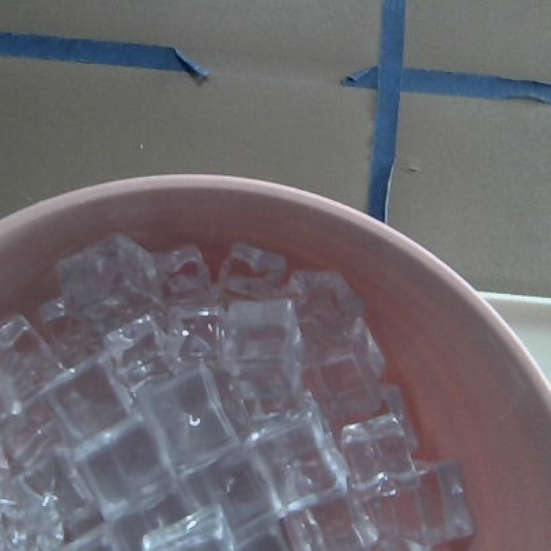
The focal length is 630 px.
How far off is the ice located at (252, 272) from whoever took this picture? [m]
0.202m.
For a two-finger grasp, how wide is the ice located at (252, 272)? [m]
0.020m.
